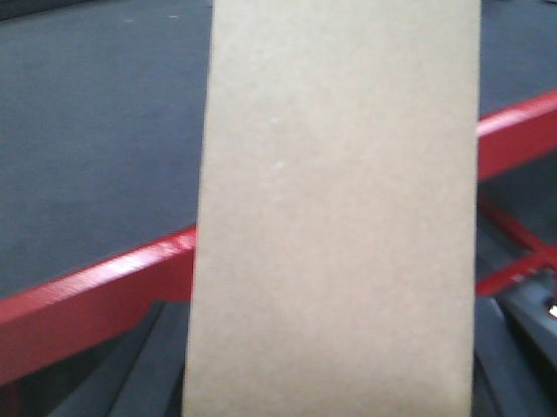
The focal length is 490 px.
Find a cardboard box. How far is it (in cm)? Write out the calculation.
Location: (332, 203)
Edge pixels: (199, 210), (474, 216)
Span in the image = √((474 - 199)² + (216 - 210)²) = 275 px
Physical span ≈ 4.7 cm
Depth = focal length × physical span / span in the image = 490 × 4.7 / 275 = 8.4 cm
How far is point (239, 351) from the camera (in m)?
0.081
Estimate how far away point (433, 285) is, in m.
0.082
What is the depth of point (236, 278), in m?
0.082
